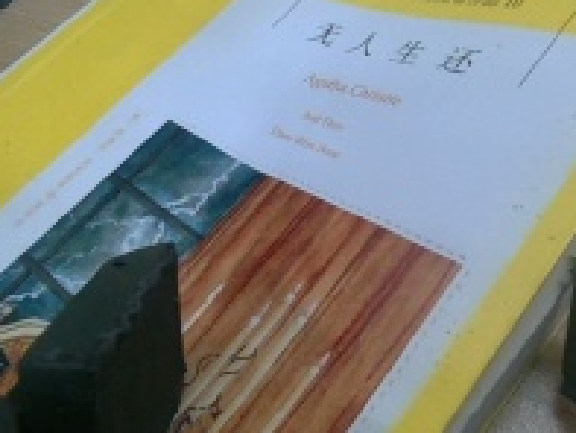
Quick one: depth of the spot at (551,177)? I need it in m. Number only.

0.091

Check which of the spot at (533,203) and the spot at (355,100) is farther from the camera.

spot at (355,100)

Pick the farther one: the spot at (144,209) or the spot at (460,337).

spot at (144,209)

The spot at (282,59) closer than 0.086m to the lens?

No.

